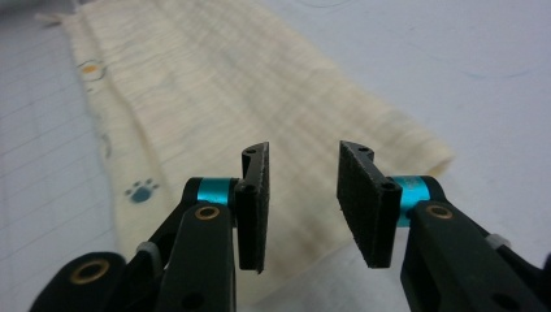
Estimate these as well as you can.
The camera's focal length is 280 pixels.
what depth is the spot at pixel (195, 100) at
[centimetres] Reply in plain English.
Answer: The spot at pixel (195, 100) is at a depth of 19.3 cm.
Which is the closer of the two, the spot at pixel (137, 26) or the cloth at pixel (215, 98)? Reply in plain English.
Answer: Measured from the camera, the closer of the spot at pixel (137, 26) and the cloth at pixel (215, 98) is the cloth at pixel (215, 98).
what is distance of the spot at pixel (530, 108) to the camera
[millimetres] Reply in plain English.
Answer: The spot at pixel (530, 108) sits 157 mm from the camera.
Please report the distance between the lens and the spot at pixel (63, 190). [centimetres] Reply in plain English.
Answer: From the lens, the spot at pixel (63, 190) is about 16.7 cm away.
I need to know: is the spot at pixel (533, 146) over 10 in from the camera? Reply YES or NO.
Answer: NO
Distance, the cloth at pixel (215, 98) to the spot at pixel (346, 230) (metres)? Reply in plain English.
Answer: In the real scene, the cloth at pixel (215, 98) and the spot at pixel (346, 230) are separated by 0.121 m, point to point.
